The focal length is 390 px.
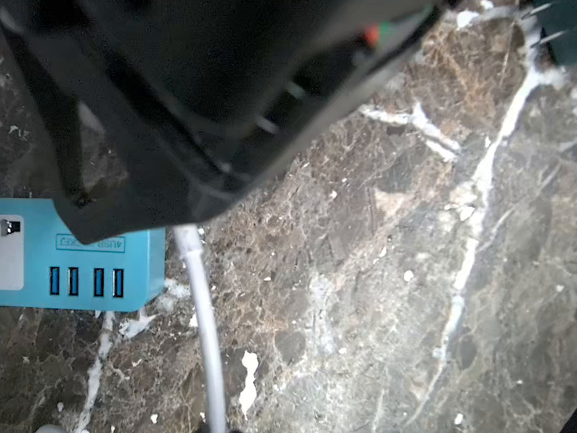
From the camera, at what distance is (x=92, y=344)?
0.638 feet

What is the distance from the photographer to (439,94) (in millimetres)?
213

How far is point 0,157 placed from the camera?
7.45 inches

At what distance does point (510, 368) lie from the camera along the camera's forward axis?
0.217 meters

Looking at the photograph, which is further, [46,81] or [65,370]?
[65,370]

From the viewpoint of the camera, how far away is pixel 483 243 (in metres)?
0.215

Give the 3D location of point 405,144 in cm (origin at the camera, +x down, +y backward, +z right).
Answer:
(-3.3, -21.1, 5.5)

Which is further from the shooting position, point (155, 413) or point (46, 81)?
point (155, 413)

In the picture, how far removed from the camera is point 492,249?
0.216 m

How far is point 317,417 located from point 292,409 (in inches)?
0.52

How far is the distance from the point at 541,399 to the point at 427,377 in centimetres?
5.4

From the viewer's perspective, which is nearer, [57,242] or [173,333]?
[57,242]

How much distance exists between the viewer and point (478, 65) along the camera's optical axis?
215 mm

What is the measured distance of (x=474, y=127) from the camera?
21.4 centimetres

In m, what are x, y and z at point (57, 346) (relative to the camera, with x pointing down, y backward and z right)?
(0.067, -0.192, -0.127)

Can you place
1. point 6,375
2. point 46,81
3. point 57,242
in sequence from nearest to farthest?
1. point 46,81
2. point 57,242
3. point 6,375

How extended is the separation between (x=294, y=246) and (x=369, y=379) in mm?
74

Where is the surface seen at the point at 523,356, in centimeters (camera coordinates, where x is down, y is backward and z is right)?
(6.5, -21.7, 11.1)

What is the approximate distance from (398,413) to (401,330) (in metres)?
0.040

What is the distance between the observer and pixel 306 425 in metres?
0.206

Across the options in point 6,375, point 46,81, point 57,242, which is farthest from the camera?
point 6,375

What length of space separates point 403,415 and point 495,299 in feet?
0.231

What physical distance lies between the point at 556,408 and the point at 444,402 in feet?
0.170
